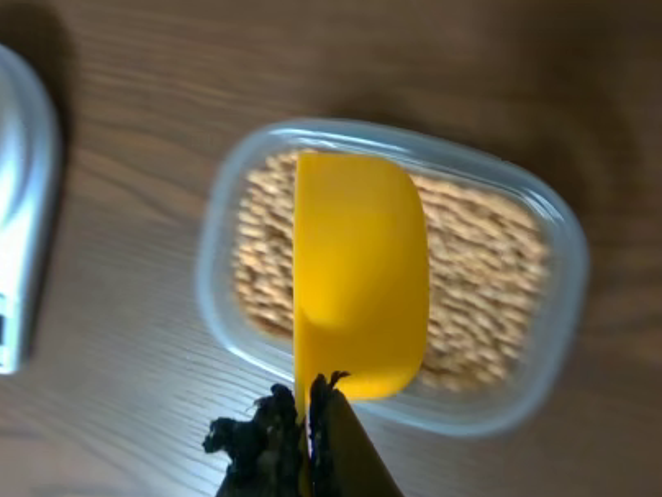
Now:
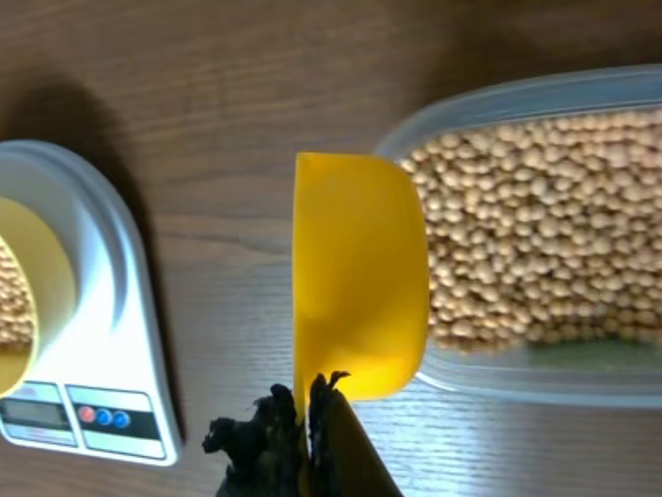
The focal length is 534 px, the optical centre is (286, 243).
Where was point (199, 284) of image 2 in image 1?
[91, 220]
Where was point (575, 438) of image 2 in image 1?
hidden
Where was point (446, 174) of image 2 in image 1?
hidden
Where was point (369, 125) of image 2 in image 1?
hidden
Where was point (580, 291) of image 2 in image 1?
hidden
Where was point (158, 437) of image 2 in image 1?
[1, 341]
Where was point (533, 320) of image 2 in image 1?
hidden
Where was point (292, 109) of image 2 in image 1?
[220, 98]
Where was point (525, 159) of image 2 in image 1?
hidden
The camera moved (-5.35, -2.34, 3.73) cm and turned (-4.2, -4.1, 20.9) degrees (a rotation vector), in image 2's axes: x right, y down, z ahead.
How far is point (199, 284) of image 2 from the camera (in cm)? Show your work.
Match in image 1: (91, 220)
Lens distortion: small
Without the rotation = (91, 220) rotated by (4.2, 4.1, -20.9) degrees = (130, 245)
Disparity in x = 130 - 199 = -69 px
Pixels from centre = 130 - 286 = -156 px
Depth = (focal length · move right - pixels from centre · move ahead) / disparity = (534 · (-5.35) - (-156) · 3.73) / (-69) = (-2856.9 - (-581.88)) / (-69) = -2275.02 / (-69) = 33.0 cm
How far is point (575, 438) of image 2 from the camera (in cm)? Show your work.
Match in image 1: hidden, so can't triangulate
Depth by eye ≈ 27.7 cm
